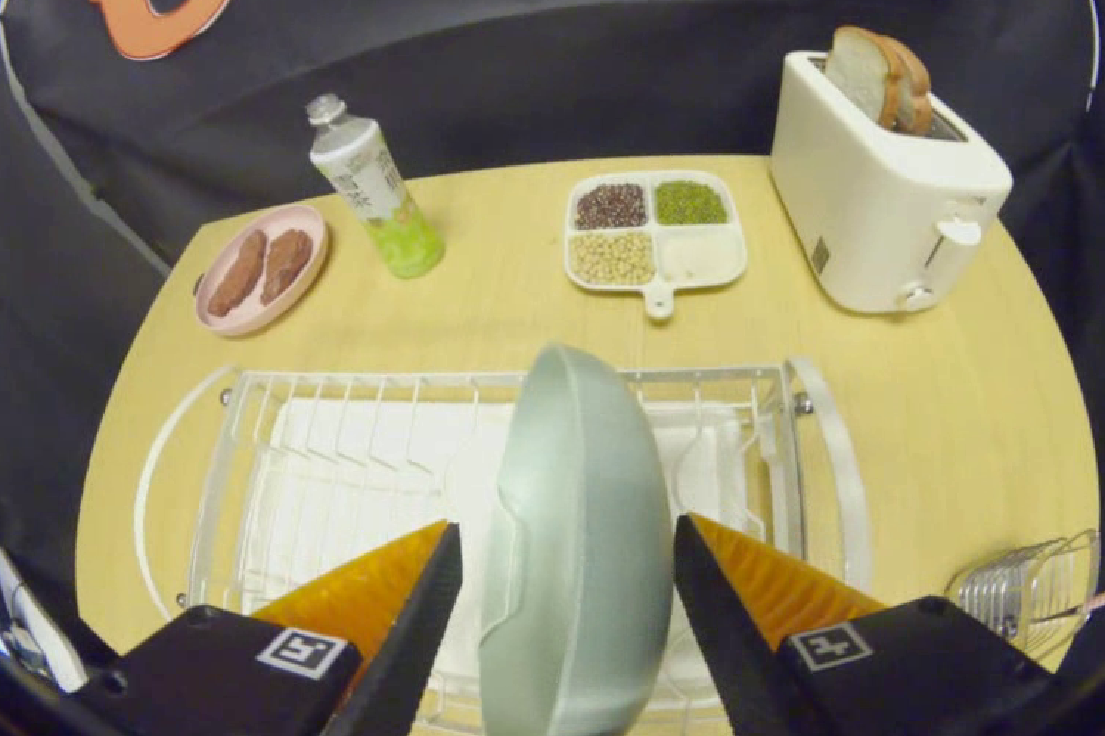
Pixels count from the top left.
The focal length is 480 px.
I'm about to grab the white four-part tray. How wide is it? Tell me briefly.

The width across the white four-part tray works out to 17.3 cm.

